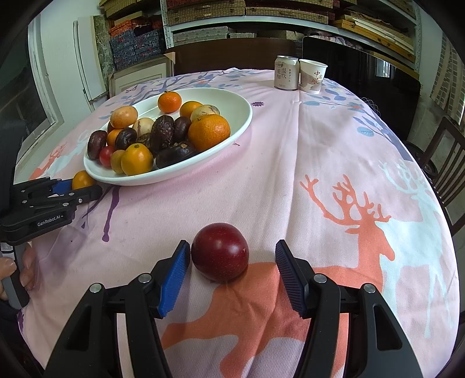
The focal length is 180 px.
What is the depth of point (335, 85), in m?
0.417
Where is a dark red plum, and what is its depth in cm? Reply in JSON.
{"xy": [219, 251], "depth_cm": 10.2}
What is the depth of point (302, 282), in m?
0.072
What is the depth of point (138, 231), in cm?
14.8
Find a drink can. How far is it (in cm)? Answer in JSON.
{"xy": [286, 72], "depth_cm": 34.2}
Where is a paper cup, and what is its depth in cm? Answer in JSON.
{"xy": [313, 76], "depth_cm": 32.3}
